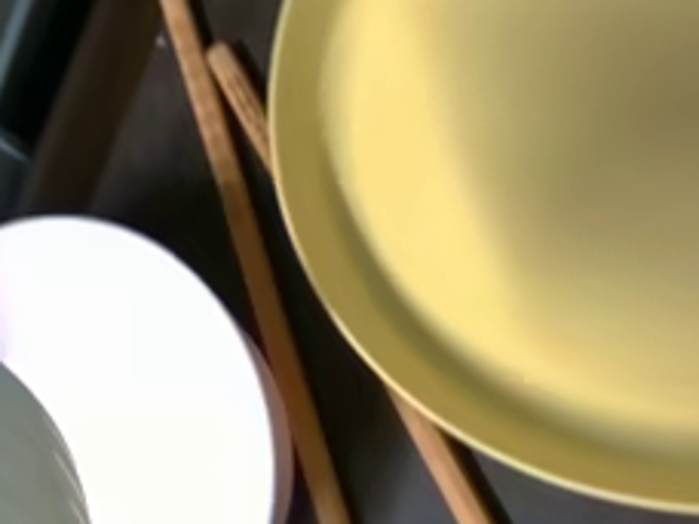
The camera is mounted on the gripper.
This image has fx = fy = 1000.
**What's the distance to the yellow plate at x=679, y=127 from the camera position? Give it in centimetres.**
Around 24.5 cm.

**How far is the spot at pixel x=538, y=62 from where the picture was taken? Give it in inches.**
Around 10.0 in.

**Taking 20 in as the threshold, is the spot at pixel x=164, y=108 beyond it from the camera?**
No.

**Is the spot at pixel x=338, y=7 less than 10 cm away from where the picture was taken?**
No.

